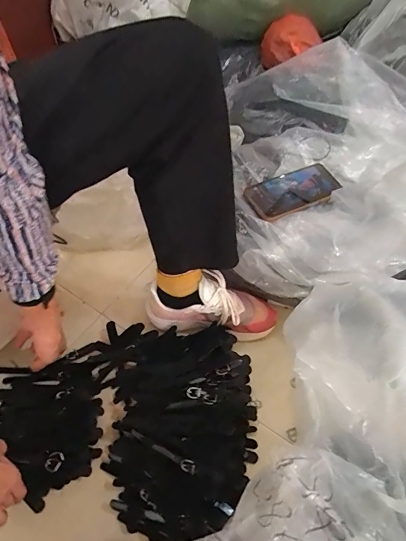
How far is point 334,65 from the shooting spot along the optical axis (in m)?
0.822

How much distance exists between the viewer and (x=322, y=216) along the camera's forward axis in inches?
22.71

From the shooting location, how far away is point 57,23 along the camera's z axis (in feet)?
3.953

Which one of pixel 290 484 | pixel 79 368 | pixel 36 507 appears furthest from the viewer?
pixel 79 368

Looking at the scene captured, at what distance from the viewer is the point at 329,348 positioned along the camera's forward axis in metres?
0.422

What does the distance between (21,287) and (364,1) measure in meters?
1.066

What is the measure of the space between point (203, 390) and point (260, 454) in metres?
0.154

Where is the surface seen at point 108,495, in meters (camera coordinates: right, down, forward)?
(-0.141, 0.339, 0.515)

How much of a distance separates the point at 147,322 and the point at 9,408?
0.267m

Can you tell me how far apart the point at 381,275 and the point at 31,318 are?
1.555 feet

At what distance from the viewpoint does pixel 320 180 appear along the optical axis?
64.1 cm

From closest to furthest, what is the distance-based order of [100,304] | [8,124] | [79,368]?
[8,124] → [79,368] → [100,304]

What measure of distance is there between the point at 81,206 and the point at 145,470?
1.761 feet

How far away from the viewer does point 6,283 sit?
0.406 m

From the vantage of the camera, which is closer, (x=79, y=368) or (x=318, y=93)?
(x=79, y=368)

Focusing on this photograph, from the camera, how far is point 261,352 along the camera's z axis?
2.139 ft

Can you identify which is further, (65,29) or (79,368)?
(65,29)

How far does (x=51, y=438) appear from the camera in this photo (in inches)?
20.60

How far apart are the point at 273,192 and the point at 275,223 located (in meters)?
0.090

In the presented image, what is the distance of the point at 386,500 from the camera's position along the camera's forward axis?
36.0 centimetres

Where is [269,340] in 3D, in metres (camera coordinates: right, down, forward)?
(0.123, 0.131, 0.661)

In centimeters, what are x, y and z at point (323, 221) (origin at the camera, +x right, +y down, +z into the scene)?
(18.7, -7.4, 56.6)

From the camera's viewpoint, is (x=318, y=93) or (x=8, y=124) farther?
(x=318, y=93)
